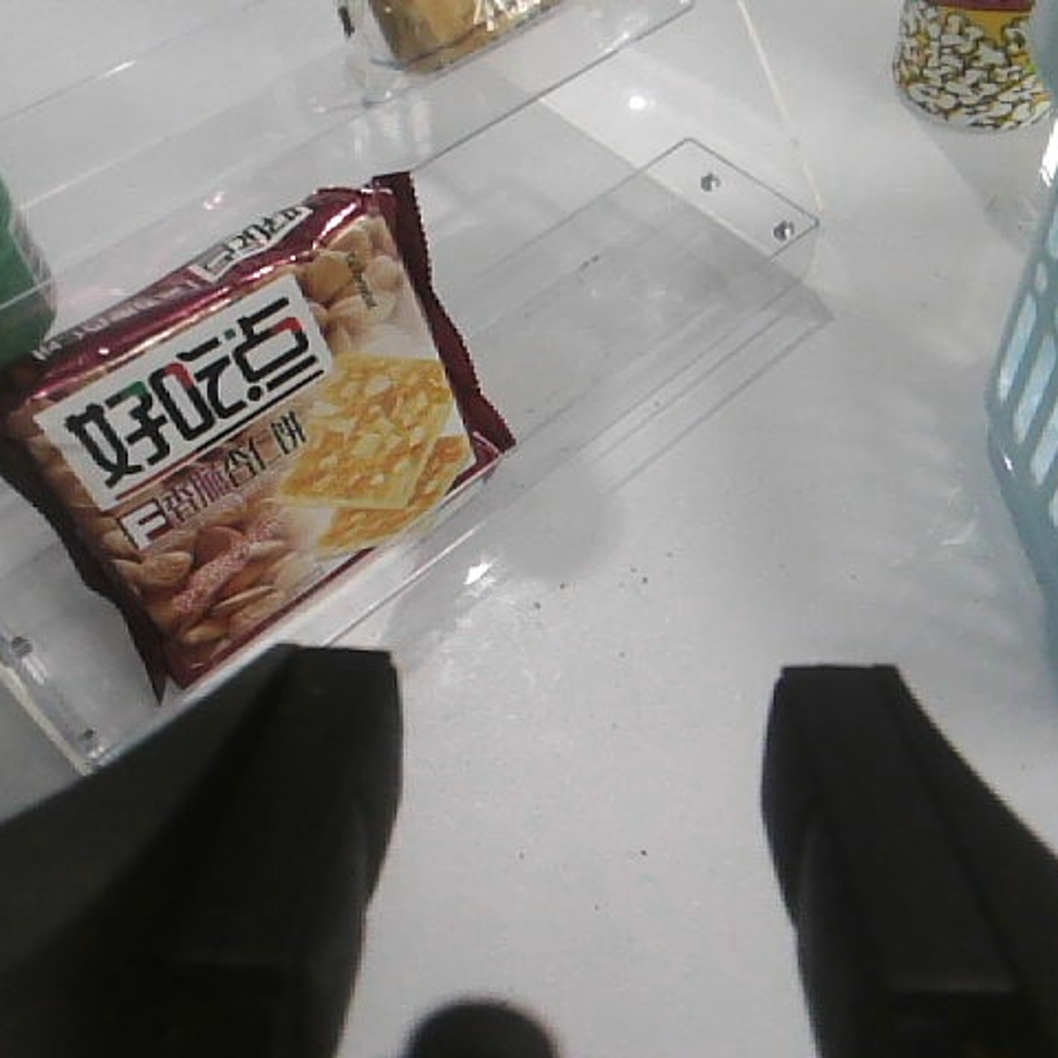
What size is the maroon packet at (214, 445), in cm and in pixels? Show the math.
Physical size ≈ 13.6 cm
Endpoints: (66, 545), (437, 298)
Size in pixels = √((437 - 66)² + (545 - 298)²) = 446 px
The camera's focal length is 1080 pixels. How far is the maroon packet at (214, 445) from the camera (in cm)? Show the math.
Distance = focal length × physical size / size in pixels = 1080 × 13.6 / 446 = 32.9 cm
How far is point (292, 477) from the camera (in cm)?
34.1
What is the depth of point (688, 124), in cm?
55.3
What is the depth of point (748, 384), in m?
0.455
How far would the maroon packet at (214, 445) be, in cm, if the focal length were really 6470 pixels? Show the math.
Distance = focal length × physical size / size in pixels = 6470 × 13.6 / 446 = 197.3 cm
